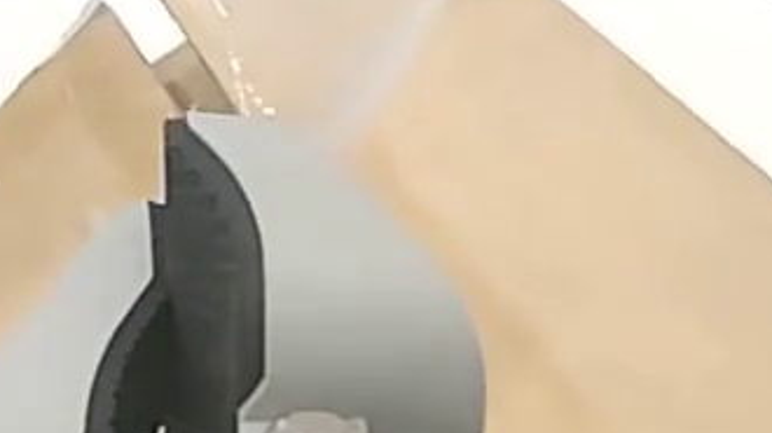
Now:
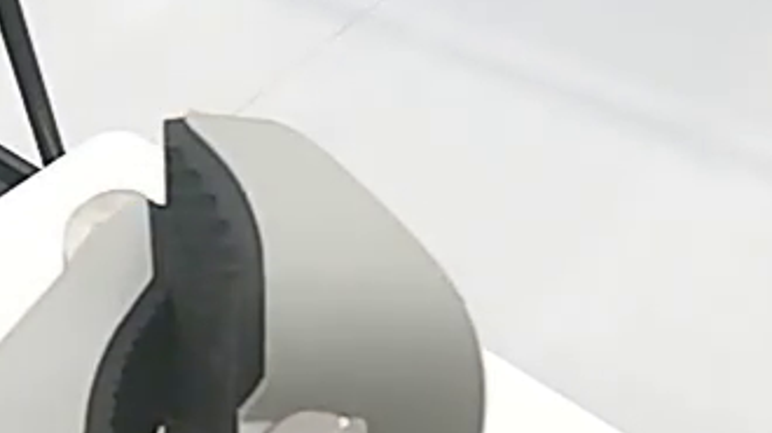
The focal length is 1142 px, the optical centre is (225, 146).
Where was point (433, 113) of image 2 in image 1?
out of view
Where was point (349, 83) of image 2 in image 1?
out of view
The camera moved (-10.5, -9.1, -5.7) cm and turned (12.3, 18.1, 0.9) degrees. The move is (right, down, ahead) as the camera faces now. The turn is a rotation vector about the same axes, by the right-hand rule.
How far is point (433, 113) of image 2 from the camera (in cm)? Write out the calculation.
Match in image 1: out of view, so can't triangulate
Estimated depth ≈ 173.5 cm
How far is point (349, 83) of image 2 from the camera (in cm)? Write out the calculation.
Match in image 1: out of view, so can't triangulate
Estimated depth ≈ 182.2 cm
